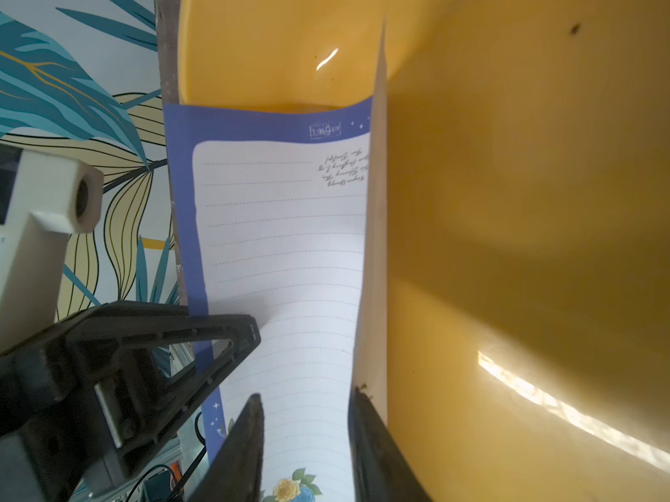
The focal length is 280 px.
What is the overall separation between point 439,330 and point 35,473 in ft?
0.516

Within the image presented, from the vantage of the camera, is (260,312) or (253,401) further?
(260,312)

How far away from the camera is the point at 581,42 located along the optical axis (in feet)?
0.276

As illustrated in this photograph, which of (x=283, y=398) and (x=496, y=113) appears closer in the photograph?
(x=496, y=113)

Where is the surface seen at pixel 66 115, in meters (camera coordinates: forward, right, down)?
(0.320, -0.340, -0.160)

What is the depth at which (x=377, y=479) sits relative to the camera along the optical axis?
0.066 metres

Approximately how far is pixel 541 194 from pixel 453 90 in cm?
4.5

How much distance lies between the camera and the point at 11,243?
0.095 metres

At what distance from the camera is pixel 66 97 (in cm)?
31.6

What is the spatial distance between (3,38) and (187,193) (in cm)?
37.0

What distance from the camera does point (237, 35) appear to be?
0.117 metres

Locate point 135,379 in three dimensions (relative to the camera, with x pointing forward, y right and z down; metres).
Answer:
(0.120, -0.092, 0.055)

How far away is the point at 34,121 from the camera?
300 mm

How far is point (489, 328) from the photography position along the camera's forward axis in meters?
0.114

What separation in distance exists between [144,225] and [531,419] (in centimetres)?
50.1

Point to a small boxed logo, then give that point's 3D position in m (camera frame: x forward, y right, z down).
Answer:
[325,130], at (0.146, -0.005, -0.058)

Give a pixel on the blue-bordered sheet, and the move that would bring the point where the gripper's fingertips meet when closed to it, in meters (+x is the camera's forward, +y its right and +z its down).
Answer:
[279,260], offset (0.060, -0.022, -0.045)

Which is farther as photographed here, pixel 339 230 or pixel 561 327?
pixel 339 230

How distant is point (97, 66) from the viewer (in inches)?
12.95
